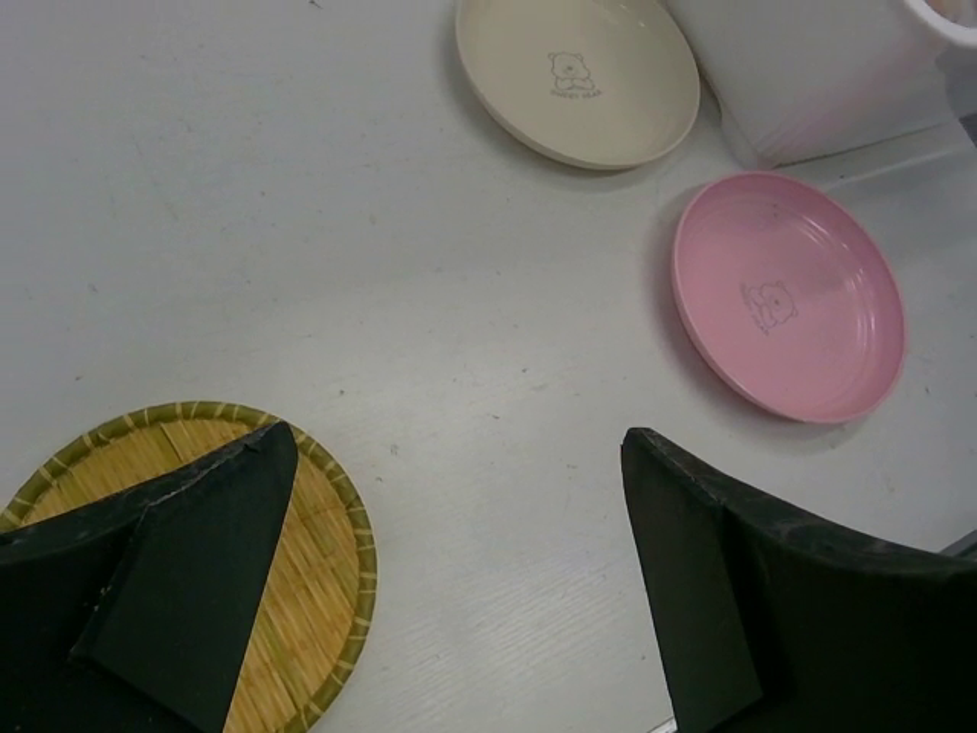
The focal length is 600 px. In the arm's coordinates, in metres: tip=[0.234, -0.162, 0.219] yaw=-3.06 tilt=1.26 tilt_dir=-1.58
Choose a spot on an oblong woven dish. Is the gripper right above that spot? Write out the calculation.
Oblong woven dish: pixel (321, 591)
Where the gripper would land: (369, 521)
Error right in the image ≈ -0.021 m
Error up in the image ≈ -0.035 m
Image right, in the arm's axes = (cos(yaw), sin(yaw)) = (cos(-3.06), sin(-3.06)) = (-0.997, -0.082)
Image up, in the arm's axes = (-sin(yaw), cos(yaw)) = (0.082, -0.997)
Move = error right · image right + error up · image up = -0.021 · (-0.997, -0.082) + (-0.035) · (0.082, -0.997) = (0.018, 0.037) m
Target = tip + move = (0.234, -0.162) + (0.018, 0.037) = (0.252, -0.125) m
Distance to move = √(0.018² + 0.037²) = 0.041 m
Lined up (within 0.02 m)? 0.041 ≥ 0.02, so no
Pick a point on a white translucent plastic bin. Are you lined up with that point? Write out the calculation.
White translucent plastic bin: pixel (812, 77)
Where the gripper would land: (369, 521)
Error right in the image ≈ 0.266 m
Error up in the image ≈ 0.292 m
Image right, in the arm's axes = (cos(yaw), sin(yaw)) = (cos(-3.06), sin(-3.06)) = (-0.997, -0.082)
Image up, in the arm's axes = (-sin(yaw), cos(yaw)) = (0.082, -0.997)
Move = error right · image right + error up · image up = 0.266 · (-0.997, -0.082) + 0.292 · (0.082, -0.997) = (-0.241, -0.313) m
Target = tip + move = (0.234, -0.162) + (-0.241, -0.313) = (-0.007, -0.475) m
Distance to move = √((-0.241)² + (-0.313)²) = 0.395 m
Lined up (within 0.02 m)? 0.395 ≥ 0.02, so no
